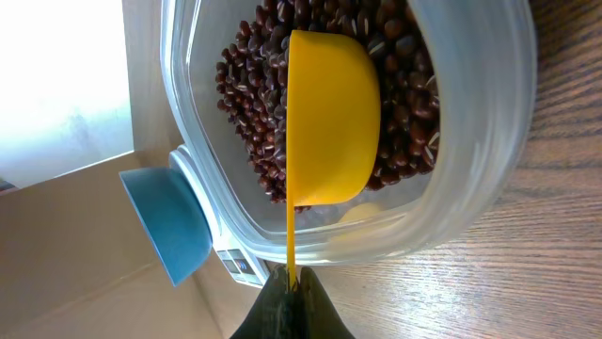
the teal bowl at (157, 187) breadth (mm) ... 66
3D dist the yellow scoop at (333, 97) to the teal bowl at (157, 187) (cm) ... 32.7
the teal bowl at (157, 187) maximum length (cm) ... 14.2
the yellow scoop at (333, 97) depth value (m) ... 0.090
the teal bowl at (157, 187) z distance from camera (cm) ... 36.1
